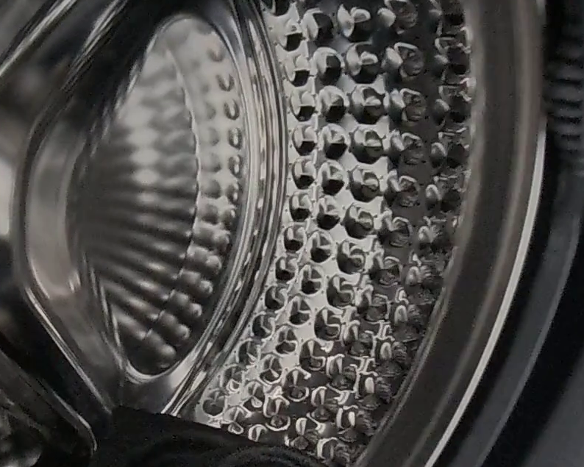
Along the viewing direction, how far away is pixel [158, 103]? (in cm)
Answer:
25.9 centimetres from the camera.
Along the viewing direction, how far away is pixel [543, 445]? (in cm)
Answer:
21.2 centimetres from the camera.
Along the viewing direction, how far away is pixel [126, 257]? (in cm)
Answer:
26.0 centimetres from the camera.
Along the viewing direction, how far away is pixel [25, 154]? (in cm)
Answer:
17.4 centimetres from the camera.
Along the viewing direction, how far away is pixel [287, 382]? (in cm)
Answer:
29.3 centimetres from the camera.
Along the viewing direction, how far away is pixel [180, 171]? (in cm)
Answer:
29.2 centimetres from the camera.
